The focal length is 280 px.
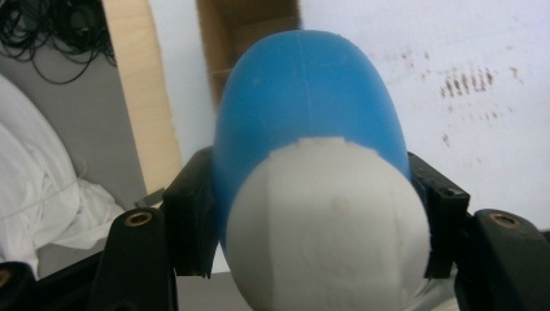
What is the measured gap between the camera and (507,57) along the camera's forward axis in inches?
15.70

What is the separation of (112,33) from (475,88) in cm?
58.7

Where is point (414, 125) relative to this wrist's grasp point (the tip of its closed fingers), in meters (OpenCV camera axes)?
(0.200, -0.054, 0.309)

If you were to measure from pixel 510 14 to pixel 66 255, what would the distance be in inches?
66.67

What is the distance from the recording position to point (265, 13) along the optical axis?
403mm

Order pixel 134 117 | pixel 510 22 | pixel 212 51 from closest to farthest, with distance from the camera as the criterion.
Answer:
pixel 212 51, pixel 510 22, pixel 134 117

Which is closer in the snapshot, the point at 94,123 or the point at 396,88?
the point at 396,88

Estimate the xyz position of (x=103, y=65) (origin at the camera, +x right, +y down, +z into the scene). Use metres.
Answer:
(-0.721, -0.378, 1.169)

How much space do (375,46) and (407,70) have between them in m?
0.060

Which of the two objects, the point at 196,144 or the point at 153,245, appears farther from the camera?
the point at 196,144

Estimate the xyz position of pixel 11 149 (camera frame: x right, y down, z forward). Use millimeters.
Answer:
(-1109, -26, 1173)

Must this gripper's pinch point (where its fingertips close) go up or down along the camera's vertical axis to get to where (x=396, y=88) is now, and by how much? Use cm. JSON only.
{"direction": "up", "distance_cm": 10.8}

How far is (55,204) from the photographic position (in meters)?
1.194

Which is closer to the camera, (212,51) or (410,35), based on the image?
(212,51)

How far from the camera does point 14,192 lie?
1.182m

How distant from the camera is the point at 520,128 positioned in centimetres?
40.8

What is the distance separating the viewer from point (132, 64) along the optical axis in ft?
1.562

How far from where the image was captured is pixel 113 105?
46.82 inches

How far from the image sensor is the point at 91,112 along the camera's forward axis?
1.204 metres

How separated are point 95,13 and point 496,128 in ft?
4.519

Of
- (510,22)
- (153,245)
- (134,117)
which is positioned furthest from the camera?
(134,117)

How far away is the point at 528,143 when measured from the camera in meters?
0.409

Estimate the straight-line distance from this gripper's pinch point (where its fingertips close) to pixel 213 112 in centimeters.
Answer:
36.8

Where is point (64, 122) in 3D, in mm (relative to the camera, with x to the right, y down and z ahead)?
(-927, -146, 1226)

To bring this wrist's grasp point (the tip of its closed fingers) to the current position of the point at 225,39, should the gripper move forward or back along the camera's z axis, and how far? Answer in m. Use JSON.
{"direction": "forward", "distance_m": 0.258}

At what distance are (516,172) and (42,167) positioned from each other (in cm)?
155.5

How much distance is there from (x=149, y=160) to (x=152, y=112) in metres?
0.084
